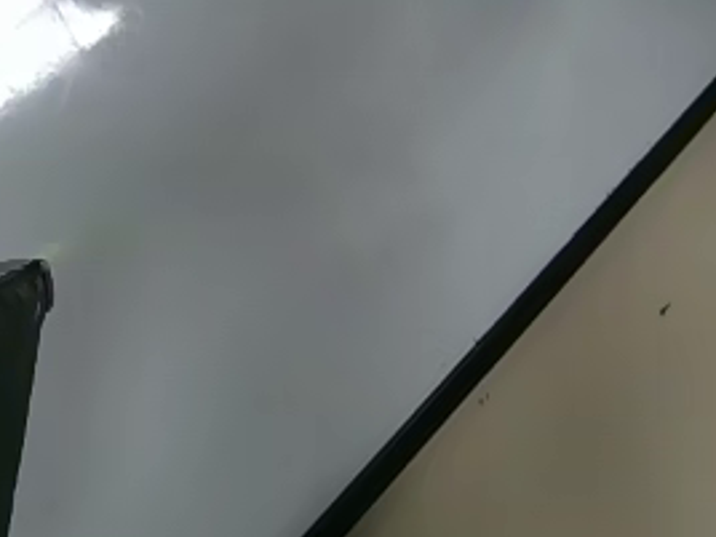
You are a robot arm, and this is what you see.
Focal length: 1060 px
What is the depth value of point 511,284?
17.2 centimetres

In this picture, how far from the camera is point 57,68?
14.1 centimetres

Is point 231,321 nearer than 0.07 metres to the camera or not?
No

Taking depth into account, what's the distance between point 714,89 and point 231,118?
9.6 centimetres

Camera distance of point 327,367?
15.6 centimetres

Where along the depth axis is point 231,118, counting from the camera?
15.3 centimetres

